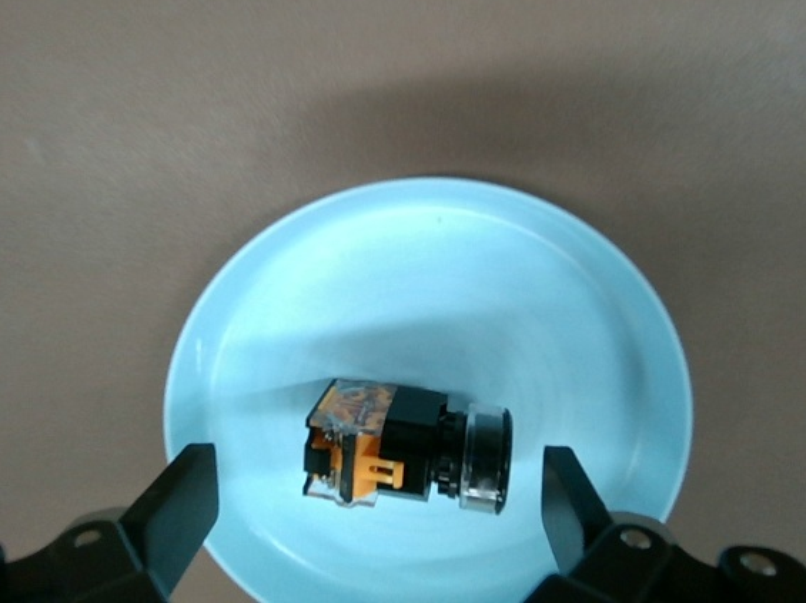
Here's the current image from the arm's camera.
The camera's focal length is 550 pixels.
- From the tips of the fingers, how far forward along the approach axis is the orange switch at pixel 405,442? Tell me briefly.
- I'd say 1.1 centimetres.
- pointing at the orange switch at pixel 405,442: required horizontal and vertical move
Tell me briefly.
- Move the gripper 0.8 centimetres right and 0.6 centimetres up.
